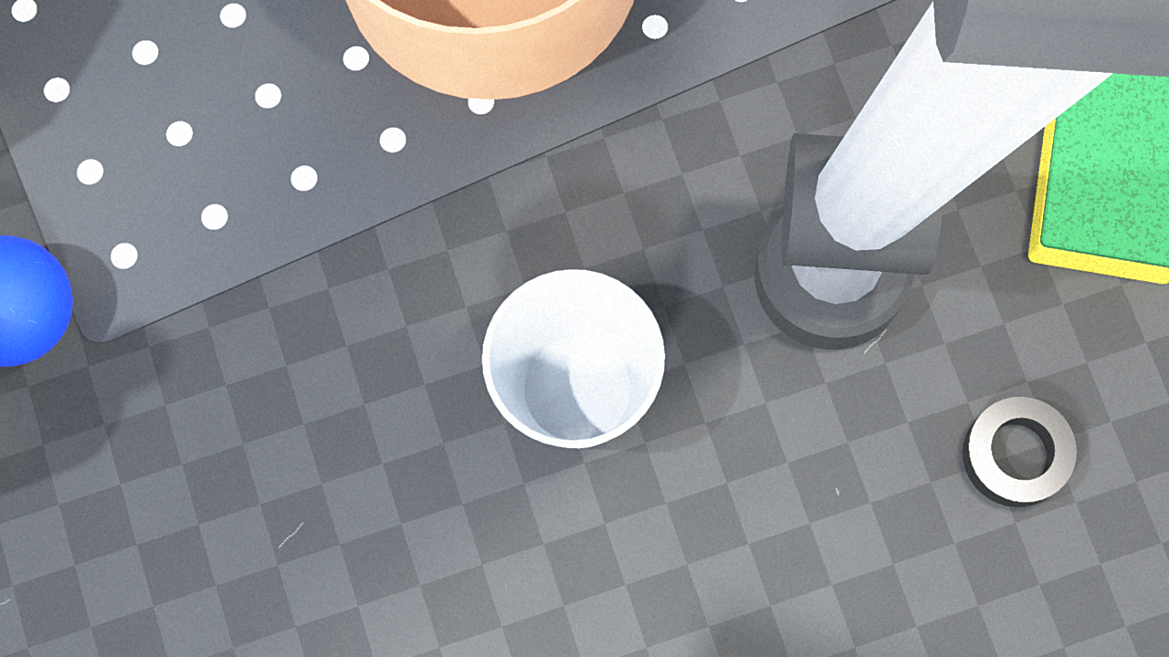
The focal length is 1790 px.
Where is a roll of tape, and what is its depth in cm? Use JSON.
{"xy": [1046, 430], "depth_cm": 90.0}
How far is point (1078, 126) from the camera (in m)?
0.920
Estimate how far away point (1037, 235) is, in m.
0.921
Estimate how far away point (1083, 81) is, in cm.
41.5
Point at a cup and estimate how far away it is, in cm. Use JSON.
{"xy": [573, 359], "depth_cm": 92.7}
